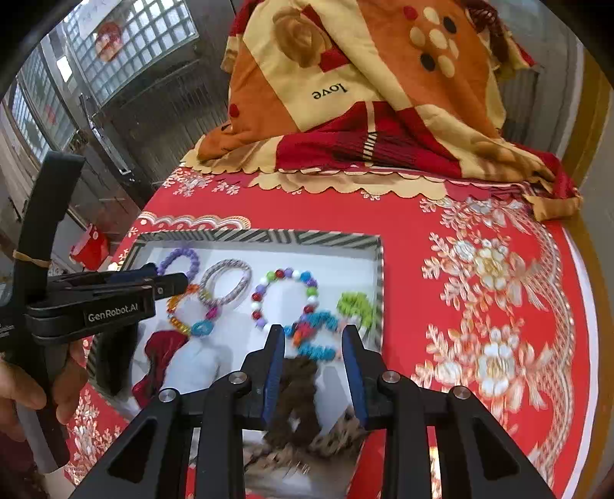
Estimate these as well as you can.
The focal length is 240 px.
**Question:** Estimate how far from the lens the point at column 166, row 399 is.
**Answer:** 6.3 centimeters

**Question:** Is it the case that the brown scrunchie at pixel column 296, row 399 is closer to the camera than the tray at pixel column 378, row 276? Yes or no?
**Answer:** yes

**Question:** So which is further, the red floral cloth at pixel column 480, row 276 or the point at column 179, row 118?
**Answer:** the point at column 179, row 118

